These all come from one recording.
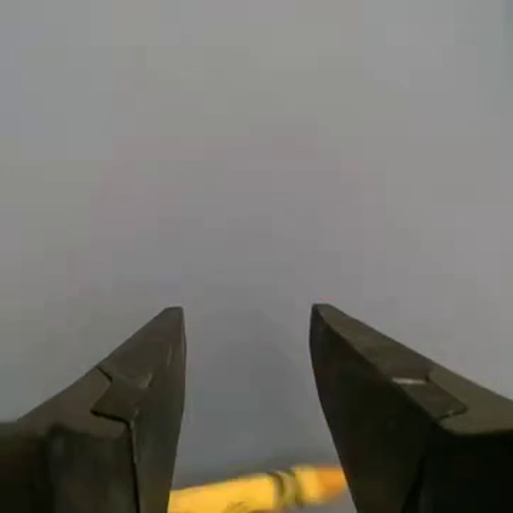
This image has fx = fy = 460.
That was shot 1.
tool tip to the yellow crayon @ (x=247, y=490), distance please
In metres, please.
0.042m

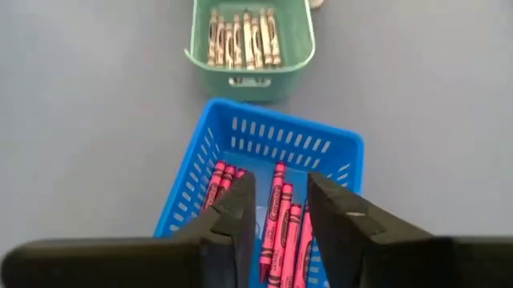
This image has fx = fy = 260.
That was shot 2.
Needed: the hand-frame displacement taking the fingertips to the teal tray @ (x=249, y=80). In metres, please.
0.015m to the left, 0.029m up and 0.118m forward

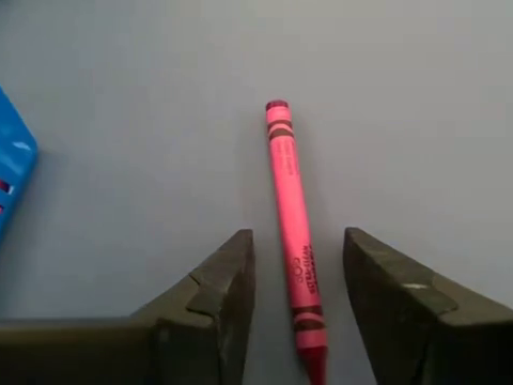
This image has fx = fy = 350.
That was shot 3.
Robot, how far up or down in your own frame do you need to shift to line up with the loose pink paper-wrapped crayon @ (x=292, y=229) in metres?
0.010m up

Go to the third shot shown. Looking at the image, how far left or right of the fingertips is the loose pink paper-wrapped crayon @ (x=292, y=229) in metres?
0.002m to the left

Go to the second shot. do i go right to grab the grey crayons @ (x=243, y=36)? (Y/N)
N

